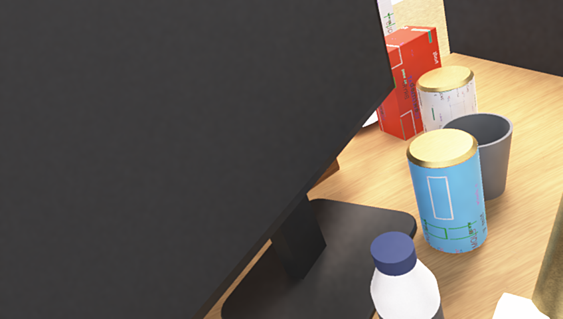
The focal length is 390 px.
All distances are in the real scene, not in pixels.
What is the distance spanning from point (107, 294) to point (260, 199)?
0.505ft

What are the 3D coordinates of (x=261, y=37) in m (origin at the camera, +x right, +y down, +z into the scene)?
(-0.018, -0.111, 0.352)

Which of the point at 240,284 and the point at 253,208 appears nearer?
the point at 253,208

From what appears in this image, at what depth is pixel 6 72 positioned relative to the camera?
20.8 cm

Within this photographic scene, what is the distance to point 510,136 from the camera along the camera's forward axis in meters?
0.42

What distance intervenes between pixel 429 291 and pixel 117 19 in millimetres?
280

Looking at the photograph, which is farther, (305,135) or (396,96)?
(396,96)

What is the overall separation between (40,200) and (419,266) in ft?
0.81

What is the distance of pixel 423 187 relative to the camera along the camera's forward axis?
383 millimetres

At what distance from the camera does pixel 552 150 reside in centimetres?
49.8

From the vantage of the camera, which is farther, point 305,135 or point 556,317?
point 305,135

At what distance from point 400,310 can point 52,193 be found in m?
0.24

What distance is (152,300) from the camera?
0.28 metres

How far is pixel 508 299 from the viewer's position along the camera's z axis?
0.26m

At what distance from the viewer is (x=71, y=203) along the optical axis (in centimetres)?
23.7

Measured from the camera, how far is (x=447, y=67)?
1.800ft

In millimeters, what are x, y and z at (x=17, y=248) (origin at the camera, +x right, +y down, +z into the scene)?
(-148, 50, 217)
